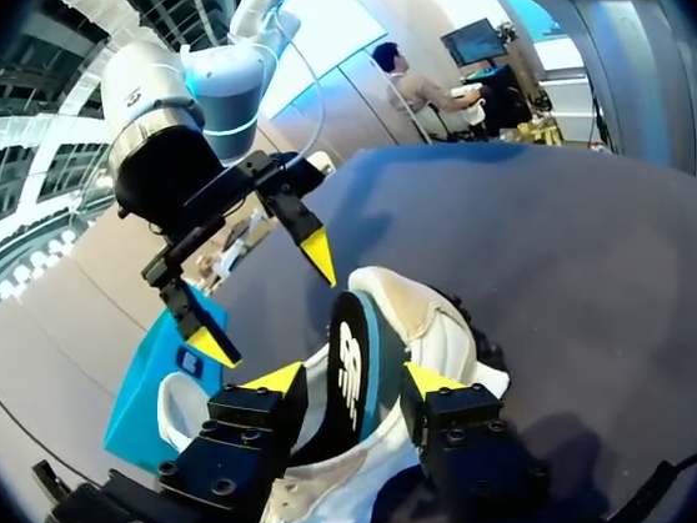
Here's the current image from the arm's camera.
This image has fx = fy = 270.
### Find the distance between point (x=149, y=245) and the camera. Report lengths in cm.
201.1 centimeters

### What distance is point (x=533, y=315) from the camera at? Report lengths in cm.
16.7 centimeters

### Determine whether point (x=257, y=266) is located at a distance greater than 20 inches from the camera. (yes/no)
Yes

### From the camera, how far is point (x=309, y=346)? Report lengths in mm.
326 millimeters

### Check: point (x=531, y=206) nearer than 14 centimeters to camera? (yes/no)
No

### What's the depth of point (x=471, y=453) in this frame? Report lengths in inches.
1.9 inches

